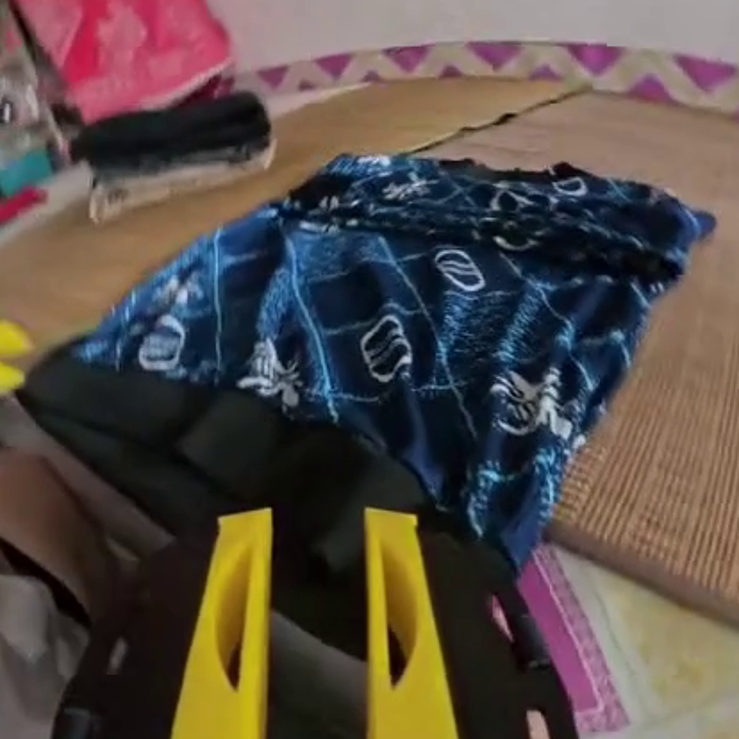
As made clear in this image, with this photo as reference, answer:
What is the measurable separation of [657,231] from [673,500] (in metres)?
0.365

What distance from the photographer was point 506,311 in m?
0.497

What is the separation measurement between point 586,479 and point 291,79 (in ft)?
9.658

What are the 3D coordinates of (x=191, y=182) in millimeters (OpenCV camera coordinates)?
(-374, -425, 1071)

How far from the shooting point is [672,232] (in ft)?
1.773

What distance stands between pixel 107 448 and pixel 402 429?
26.3 cm

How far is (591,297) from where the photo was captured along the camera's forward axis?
0.501 m

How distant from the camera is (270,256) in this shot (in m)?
0.664

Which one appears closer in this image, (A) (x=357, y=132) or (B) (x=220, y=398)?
(B) (x=220, y=398)

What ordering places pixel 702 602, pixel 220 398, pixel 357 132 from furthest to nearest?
pixel 357 132
pixel 220 398
pixel 702 602

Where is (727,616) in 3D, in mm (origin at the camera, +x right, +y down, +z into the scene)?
(222, 130, 239)

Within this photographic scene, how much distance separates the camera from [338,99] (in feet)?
6.549

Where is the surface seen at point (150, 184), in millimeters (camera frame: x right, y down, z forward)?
(-464, -431, 1057)

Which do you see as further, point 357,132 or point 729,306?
point 357,132

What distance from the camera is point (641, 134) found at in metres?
1.137

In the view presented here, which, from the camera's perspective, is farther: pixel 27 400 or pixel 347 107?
pixel 347 107

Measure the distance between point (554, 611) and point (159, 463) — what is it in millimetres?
317

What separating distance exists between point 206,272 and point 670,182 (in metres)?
0.791

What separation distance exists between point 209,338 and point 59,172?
8.938ft

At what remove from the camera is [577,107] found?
1.419 m

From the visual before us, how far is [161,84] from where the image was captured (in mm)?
2557

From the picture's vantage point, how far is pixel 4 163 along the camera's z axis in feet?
7.728

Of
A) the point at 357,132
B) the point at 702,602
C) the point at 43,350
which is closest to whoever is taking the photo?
the point at 702,602
